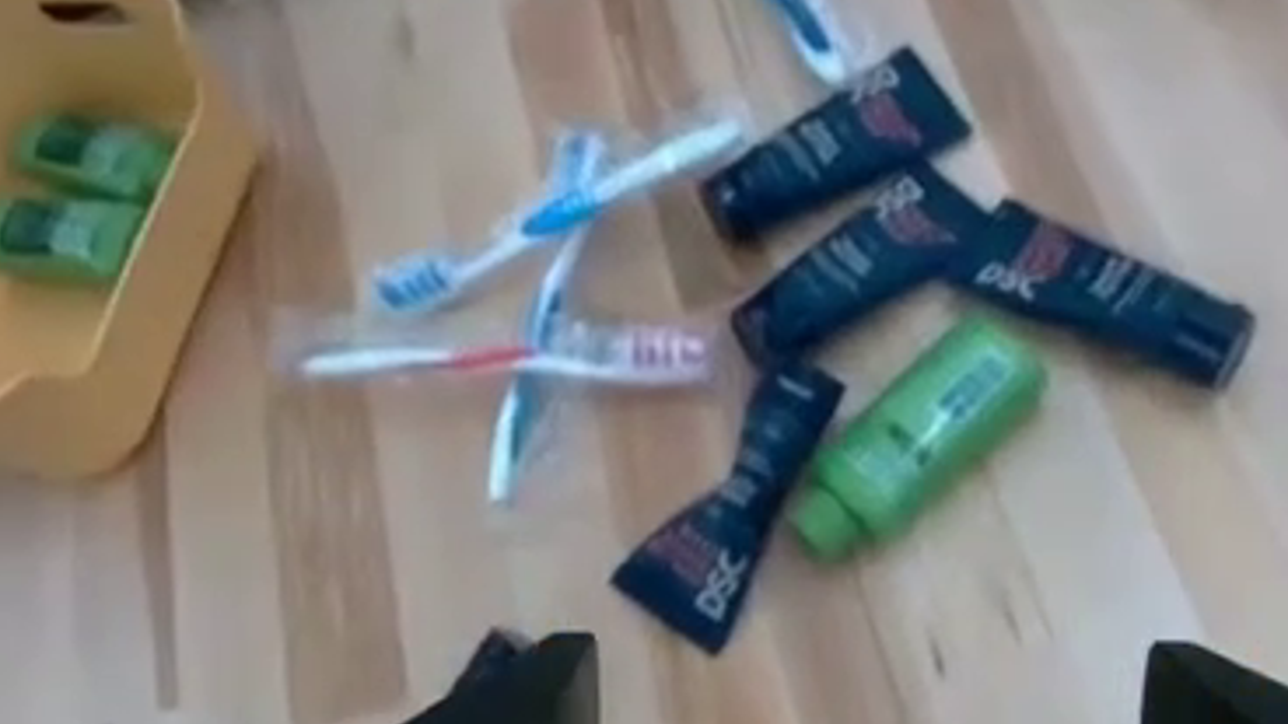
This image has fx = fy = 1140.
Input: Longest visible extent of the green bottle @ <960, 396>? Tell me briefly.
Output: Roughly 98 mm.
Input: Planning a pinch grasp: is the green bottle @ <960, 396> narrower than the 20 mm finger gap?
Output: Nope.
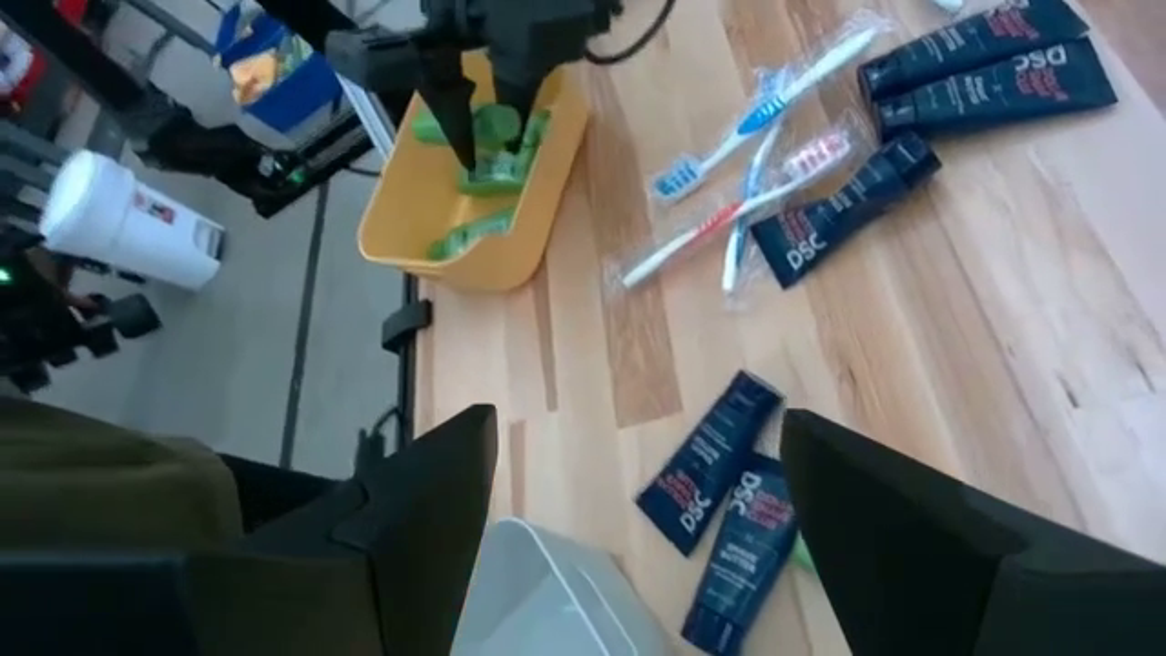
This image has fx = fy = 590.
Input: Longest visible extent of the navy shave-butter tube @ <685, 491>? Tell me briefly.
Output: Roughly 102 mm.
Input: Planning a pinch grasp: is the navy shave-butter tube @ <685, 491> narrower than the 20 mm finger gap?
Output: Nope.
